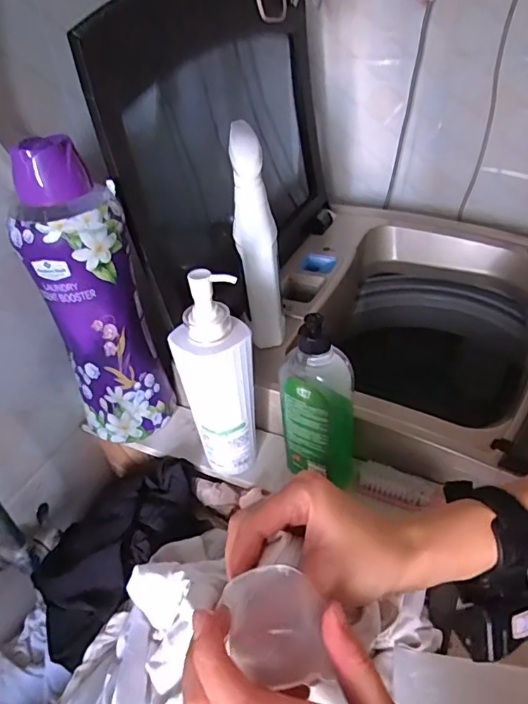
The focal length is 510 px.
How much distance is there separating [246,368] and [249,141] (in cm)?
24.2

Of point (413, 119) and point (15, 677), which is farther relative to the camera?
point (413, 119)

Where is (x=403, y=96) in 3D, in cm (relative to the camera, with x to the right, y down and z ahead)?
(28.2, -51.8, 103.1)

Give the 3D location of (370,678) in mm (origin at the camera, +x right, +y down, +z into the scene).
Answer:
(49, 151, 236)

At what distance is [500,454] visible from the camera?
1.792 feet

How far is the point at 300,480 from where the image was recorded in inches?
11.67

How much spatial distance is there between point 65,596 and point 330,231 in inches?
29.55

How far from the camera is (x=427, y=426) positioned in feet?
1.88

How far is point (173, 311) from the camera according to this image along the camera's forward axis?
63.7 cm

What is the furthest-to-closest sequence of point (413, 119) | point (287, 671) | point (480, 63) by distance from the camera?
point (413, 119) → point (480, 63) → point (287, 671)

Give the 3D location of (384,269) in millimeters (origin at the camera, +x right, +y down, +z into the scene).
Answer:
(232, -158, 977)

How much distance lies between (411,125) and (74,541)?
92.8 centimetres

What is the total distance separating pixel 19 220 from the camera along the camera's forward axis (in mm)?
477

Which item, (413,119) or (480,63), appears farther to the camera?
(413,119)

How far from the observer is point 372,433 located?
1.893ft

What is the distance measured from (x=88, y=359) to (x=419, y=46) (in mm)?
822

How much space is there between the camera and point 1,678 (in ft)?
1.91

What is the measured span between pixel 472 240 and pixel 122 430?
0.68 m

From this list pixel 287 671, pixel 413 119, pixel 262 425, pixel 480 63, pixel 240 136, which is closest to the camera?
pixel 287 671

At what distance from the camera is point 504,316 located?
0.91 m

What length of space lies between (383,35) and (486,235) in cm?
41.8

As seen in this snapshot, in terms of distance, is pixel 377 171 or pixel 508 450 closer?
pixel 508 450

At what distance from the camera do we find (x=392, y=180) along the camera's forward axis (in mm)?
1071
